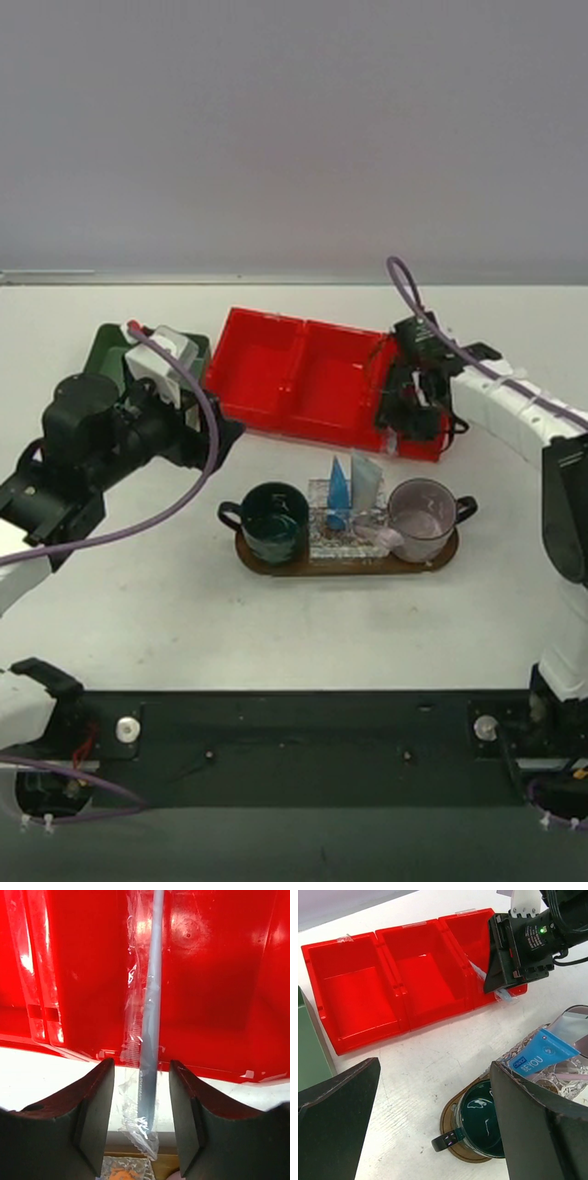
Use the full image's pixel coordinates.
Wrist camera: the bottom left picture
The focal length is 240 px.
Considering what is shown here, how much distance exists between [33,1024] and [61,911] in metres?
0.054

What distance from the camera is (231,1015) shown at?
6.62 inches

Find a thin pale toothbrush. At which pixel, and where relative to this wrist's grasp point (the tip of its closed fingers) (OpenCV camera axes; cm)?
(152, 1011), offset (0.6, -3.1, -2.2)

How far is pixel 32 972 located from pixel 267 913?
134mm

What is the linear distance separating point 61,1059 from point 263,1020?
6.87 inches

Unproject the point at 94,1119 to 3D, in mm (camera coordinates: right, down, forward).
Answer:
(-20, 33, 92)

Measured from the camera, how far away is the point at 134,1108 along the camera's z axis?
0.135 metres

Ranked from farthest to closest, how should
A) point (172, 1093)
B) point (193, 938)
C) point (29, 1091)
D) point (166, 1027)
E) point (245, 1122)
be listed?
point (29, 1091), point (166, 1027), point (193, 938), point (172, 1093), point (245, 1122)

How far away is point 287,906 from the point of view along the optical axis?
4.51 inches

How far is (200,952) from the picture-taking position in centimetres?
15.6

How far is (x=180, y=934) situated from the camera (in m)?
0.154

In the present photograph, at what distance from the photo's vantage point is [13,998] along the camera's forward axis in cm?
20.2

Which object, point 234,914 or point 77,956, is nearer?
point 77,956

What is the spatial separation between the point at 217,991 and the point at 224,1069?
55mm

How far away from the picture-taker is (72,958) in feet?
0.356

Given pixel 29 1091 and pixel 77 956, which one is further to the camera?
pixel 29 1091

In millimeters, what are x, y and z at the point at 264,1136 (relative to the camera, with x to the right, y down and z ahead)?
(20, 17, 39)

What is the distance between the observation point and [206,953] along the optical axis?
0.156 meters
